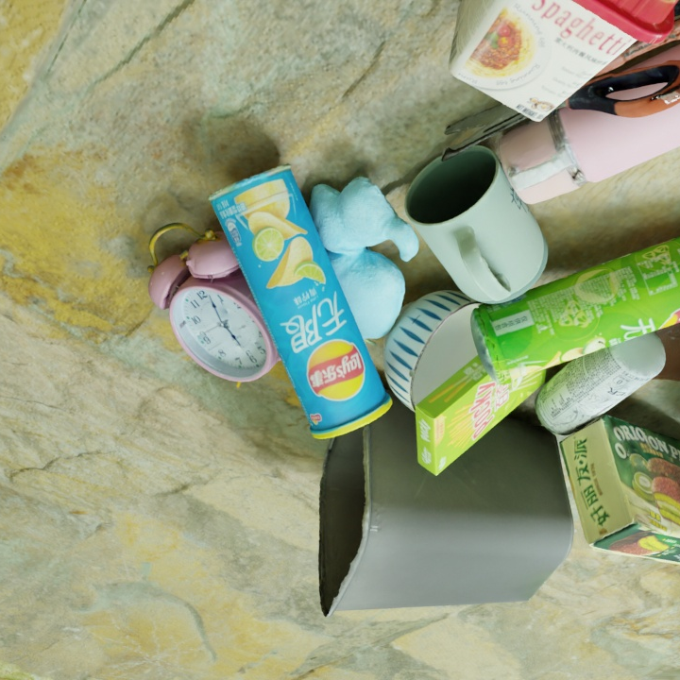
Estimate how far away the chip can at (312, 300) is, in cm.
69.2
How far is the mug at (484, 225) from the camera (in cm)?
67.7
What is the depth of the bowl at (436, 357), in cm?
78.2
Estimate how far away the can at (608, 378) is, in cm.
81.2
